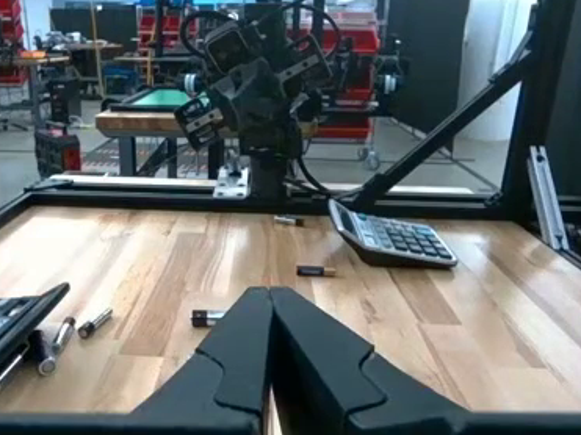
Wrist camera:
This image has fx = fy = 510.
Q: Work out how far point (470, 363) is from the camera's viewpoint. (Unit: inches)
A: about 16.8 in
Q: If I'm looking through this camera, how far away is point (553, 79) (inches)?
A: about 28.3 in
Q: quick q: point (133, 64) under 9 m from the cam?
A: yes
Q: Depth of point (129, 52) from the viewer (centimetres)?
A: about 462.2 cm
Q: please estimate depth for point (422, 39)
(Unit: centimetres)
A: about 503.2 cm
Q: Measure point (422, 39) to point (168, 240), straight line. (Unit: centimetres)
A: about 491.6 cm
